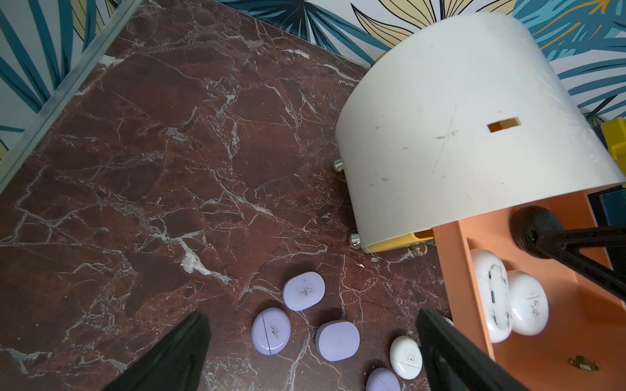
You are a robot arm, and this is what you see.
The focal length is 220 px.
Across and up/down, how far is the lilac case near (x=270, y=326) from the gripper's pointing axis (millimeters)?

53 mm left, then 176 mm down

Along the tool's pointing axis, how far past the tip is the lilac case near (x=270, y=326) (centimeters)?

11.4 cm

